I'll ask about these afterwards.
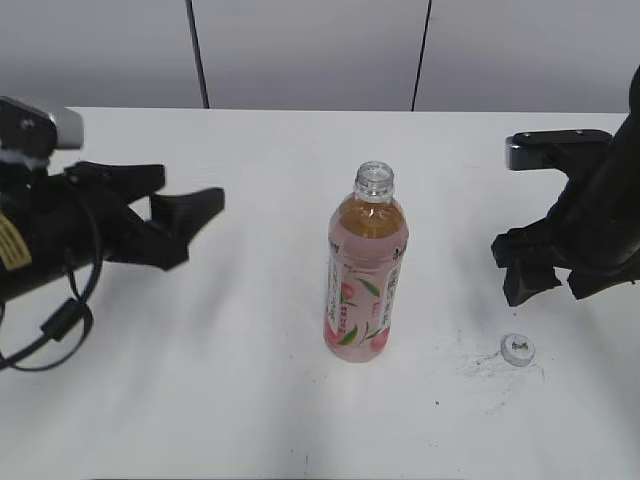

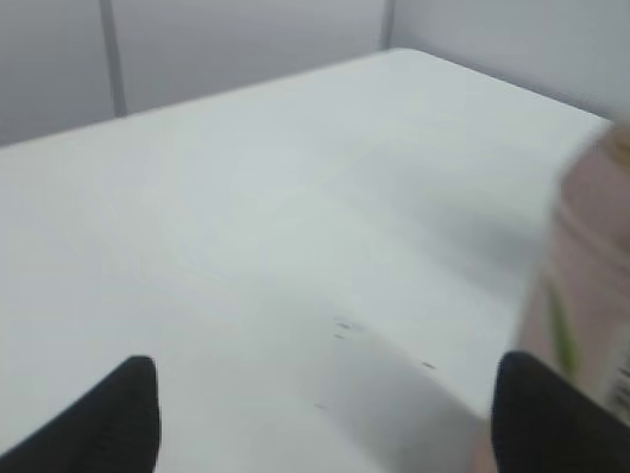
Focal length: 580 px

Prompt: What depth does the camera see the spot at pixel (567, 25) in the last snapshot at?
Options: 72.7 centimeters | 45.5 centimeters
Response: 72.7 centimeters

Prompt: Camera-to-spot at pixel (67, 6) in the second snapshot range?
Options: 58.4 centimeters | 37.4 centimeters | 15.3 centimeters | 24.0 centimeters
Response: 58.4 centimeters

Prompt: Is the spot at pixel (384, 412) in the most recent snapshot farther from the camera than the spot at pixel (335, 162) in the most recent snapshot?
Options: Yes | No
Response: No

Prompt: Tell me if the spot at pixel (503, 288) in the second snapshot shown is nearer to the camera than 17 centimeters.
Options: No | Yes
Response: No

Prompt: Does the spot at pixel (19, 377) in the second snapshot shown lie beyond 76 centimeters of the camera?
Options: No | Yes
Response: No

